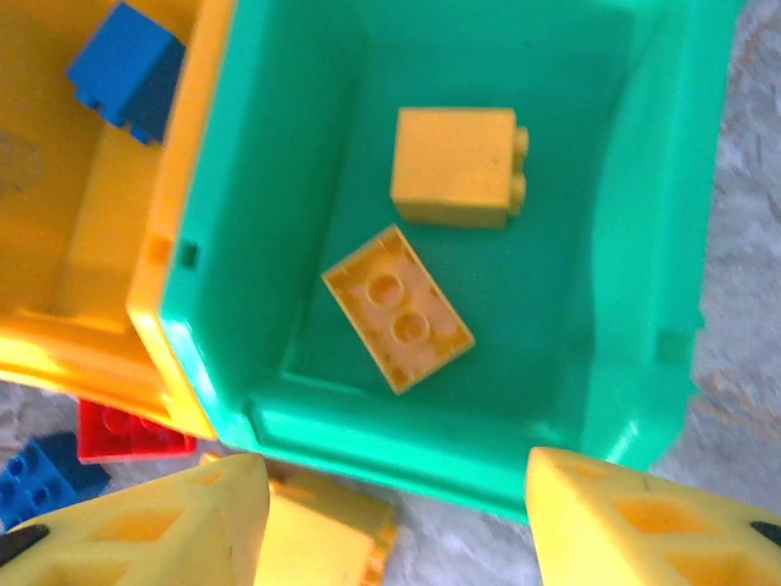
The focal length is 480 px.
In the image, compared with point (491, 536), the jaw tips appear higher.
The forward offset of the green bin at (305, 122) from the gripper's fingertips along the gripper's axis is 3.7 inches.
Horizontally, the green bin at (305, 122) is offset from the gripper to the left.
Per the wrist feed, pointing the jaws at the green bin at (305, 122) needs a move up.
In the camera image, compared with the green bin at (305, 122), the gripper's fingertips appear lower.
